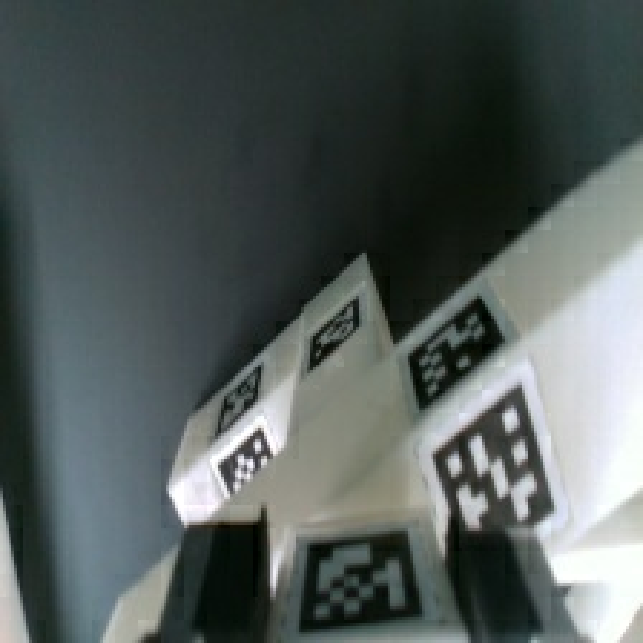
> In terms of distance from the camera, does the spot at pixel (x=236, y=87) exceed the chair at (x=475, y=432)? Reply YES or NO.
YES
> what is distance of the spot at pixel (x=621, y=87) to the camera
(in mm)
About 179 mm
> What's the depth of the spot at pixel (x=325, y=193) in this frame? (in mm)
About 189 mm
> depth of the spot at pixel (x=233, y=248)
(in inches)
About 7.6 in
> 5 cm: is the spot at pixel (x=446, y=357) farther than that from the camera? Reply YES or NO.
YES
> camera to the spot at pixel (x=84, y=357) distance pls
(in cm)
About 20.3 cm
